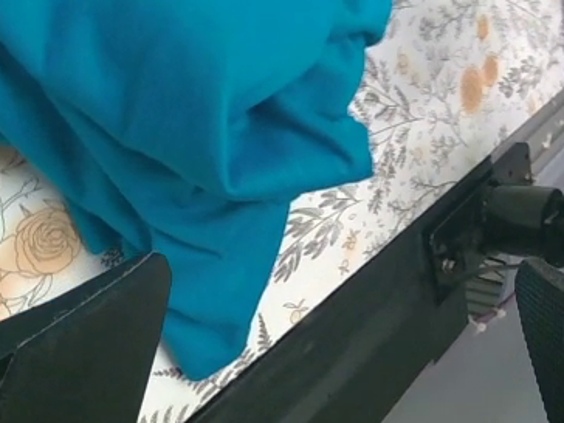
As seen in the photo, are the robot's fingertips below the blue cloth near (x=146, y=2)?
Yes.

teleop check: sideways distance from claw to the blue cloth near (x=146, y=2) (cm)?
My estimate is 5.5 cm left.

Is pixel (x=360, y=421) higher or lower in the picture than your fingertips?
Pixel (x=360, y=421) is lower in the picture.

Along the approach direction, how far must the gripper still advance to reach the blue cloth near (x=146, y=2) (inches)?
Approximately 2.7 in.

